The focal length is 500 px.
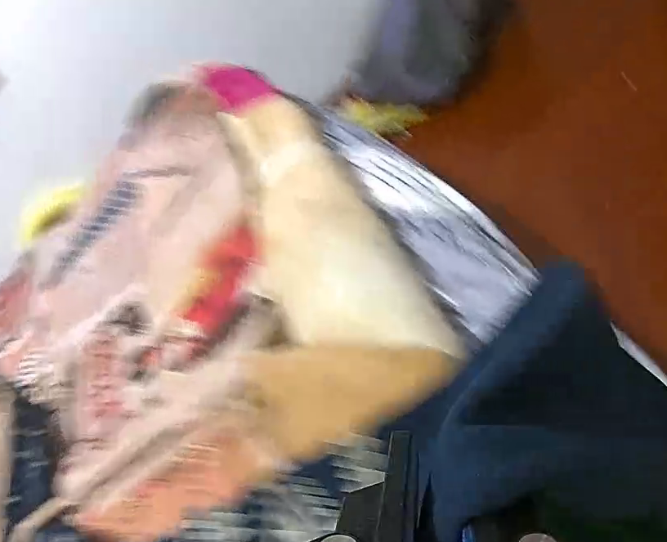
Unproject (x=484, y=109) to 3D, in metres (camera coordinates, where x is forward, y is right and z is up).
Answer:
(1.122, 0.344, 0.391)

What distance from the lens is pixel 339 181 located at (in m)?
0.510

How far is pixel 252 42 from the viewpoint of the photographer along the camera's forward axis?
4.325 ft

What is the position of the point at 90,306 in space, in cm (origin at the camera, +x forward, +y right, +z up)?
(58.8, -31.1, -3.6)

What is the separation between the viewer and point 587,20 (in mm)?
1088

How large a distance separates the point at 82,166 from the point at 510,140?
1138 mm

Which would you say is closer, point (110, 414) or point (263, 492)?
point (263, 492)

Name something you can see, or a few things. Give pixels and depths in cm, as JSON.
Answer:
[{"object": "dark bag", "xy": [433, 14], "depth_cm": 109.9}]

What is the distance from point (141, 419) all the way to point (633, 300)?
68.7 cm

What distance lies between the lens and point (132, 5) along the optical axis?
1.126 meters

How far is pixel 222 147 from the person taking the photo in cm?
58.8

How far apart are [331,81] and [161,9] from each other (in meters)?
0.569

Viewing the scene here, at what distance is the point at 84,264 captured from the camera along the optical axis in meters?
0.606

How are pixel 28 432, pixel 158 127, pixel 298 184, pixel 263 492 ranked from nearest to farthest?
1. pixel 263 492
2. pixel 28 432
3. pixel 298 184
4. pixel 158 127

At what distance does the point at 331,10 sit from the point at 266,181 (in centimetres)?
105.3

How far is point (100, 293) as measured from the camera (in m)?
0.588

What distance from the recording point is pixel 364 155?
0.578 meters

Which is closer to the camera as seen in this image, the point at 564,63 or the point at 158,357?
the point at 158,357
